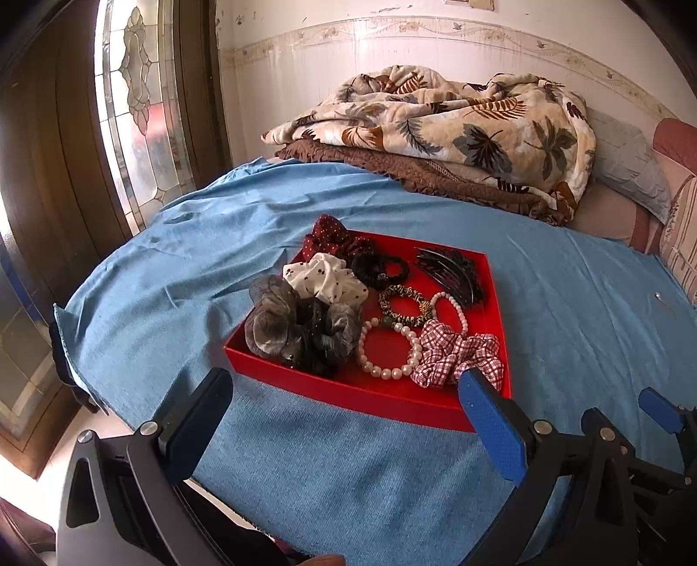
Prompt: Pick the nearer of the blue bedsheet at 305,457 and the spot at 221,276.
Response: the blue bedsheet at 305,457

Prompt: depth of the spot at 548,347
(in mm)
Response: approx. 243 millimetres

Prompt: How far does the spot at 511,429 lie from the point of view of this shot? (in mm)
Response: approx. 64 millimetres

Prompt: Which is closest to the camera between the spot at 410,146 and the spot at 373,504?
Response: the spot at 373,504

Prompt: Determine the distance from the blue bedsheet at 305,457 to the spot at 312,282. (in mm)
Response: approx. 161 millimetres

Prompt: Please report the distance between the lens and the spot at 312,282. (in mm)
Response: approx. 261 millimetres

Prompt: what depth is the spot at 228,203 at
(in mm)
Response: approx. 551 millimetres

Prompt: What's the spatial distance between the spot at 228,203 and the spot at 548,347? (in mm)
Response: approx. 653 millimetres

